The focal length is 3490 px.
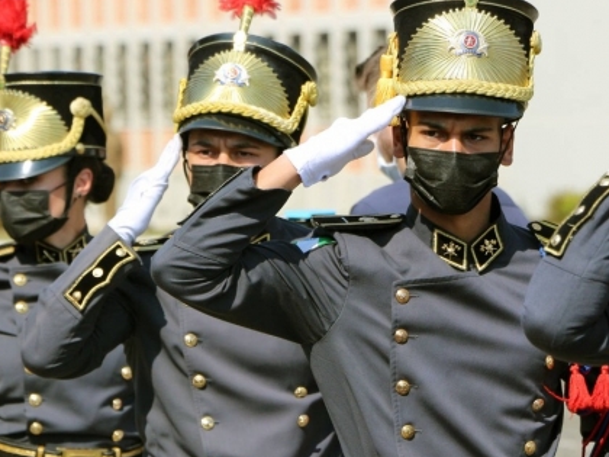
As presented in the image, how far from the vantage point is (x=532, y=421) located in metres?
9.26

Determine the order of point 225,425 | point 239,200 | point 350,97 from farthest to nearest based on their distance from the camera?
point 350,97, point 225,425, point 239,200

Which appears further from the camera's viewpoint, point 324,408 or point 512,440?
point 324,408

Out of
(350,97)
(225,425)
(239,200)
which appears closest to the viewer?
(239,200)

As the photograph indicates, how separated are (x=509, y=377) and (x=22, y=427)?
4290mm

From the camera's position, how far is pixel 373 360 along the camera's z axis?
934 centimetres

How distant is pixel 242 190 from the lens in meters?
9.13

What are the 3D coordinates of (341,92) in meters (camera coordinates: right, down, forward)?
(0.82, -3.04, 77.80)

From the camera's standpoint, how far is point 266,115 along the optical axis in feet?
37.4

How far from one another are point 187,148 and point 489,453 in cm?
277

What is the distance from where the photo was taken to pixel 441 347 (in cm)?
926

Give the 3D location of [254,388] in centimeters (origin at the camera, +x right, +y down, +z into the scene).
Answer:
(-16, 51, 1118)

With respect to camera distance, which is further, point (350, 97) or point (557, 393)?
point (350, 97)

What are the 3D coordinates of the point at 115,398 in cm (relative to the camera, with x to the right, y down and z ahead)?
(-71, 63, 1307)

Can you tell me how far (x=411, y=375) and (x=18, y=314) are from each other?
4.43 metres

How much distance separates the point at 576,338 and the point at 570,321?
7 centimetres

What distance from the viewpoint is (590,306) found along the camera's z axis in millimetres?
8330

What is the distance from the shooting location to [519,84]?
372 inches

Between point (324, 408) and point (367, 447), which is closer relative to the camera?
point (367, 447)

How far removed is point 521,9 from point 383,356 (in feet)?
3.48

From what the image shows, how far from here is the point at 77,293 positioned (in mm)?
11274

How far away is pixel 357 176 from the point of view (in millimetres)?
75239

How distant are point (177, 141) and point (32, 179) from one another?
148 centimetres
